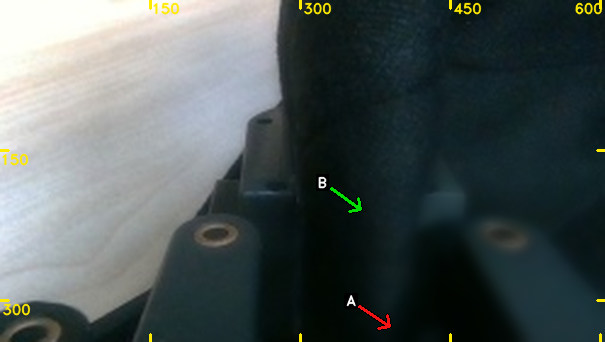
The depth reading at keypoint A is 7.6cm.
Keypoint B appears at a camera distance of 7.7cm.
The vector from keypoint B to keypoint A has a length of 1.7cm.
